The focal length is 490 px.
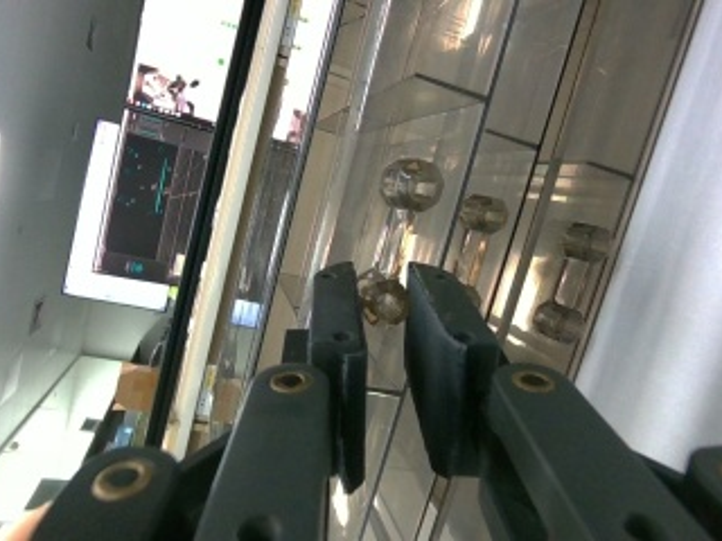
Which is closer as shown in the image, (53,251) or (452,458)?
(452,458)

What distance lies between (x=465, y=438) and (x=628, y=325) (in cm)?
10.4

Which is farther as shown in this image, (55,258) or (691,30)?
(55,258)

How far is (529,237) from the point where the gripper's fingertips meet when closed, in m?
0.06

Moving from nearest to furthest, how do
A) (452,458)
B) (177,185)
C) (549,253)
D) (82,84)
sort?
(452,458) < (549,253) < (177,185) < (82,84)

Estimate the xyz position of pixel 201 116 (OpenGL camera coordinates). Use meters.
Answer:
(-0.558, 0.541, -1.689)

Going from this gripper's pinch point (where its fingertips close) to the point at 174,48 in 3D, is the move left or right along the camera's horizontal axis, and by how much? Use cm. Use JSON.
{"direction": "left", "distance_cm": 65.1}

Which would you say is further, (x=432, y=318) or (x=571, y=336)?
(x=571, y=336)

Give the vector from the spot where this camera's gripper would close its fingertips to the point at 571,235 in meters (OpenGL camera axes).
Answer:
(0.060, 0.018, -0.040)

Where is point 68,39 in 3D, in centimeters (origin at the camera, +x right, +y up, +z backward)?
(-191.9, 151.9, -311.1)

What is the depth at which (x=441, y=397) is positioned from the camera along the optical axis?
0.08 meters

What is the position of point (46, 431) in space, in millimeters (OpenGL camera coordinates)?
(-2344, -1201, -3520)

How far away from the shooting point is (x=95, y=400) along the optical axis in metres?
3.60

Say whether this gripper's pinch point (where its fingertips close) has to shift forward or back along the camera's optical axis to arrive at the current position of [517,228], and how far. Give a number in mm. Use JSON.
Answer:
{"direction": "forward", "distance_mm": 35}

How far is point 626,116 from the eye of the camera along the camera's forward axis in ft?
0.52

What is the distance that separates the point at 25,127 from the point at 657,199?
3581 millimetres

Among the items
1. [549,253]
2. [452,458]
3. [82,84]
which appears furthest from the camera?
[82,84]

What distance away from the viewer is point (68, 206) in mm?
3510

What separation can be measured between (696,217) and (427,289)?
0.329 ft

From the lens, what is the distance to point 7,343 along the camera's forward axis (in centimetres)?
316.5

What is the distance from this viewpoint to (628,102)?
0.16 metres

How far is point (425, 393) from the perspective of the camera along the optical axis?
0.295ft

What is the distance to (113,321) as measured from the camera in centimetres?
363.0

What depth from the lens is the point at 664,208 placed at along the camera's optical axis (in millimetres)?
154

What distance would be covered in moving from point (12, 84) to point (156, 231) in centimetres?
191.2

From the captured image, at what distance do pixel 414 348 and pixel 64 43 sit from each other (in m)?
3.85
